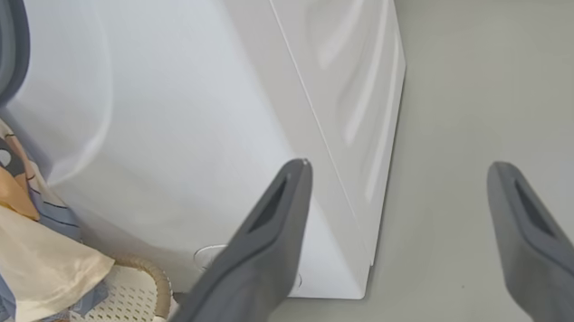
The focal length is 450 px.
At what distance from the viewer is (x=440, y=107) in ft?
2.09

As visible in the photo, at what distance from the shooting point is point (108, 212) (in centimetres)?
43.8

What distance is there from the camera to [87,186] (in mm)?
415

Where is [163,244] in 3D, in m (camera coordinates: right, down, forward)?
(-0.110, 0.075, 0.460)

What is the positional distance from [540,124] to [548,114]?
24mm

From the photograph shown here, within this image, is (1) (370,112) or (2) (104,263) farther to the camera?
(1) (370,112)

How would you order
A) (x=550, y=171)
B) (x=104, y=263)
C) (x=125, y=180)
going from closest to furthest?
(x=125, y=180), (x=104, y=263), (x=550, y=171)

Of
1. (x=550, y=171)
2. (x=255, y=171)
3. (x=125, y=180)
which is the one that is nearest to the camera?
(x=255, y=171)

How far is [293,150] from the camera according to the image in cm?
31.9

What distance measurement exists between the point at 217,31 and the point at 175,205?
192 millimetres

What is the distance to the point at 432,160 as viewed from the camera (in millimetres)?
574

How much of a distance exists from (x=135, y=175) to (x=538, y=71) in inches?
22.19

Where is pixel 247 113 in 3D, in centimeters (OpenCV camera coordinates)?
(-2.4, -3.0, 29.5)

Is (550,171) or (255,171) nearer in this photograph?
(255,171)

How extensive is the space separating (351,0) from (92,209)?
1.000ft

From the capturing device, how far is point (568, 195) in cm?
46.7

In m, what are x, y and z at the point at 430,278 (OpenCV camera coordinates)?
(0.150, 0.124, 0.471)

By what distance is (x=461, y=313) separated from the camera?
1.426 feet

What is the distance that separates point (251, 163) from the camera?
33.3 cm

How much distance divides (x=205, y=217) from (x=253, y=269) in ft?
1.09

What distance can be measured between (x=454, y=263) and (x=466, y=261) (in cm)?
1.4

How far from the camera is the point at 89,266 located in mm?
437
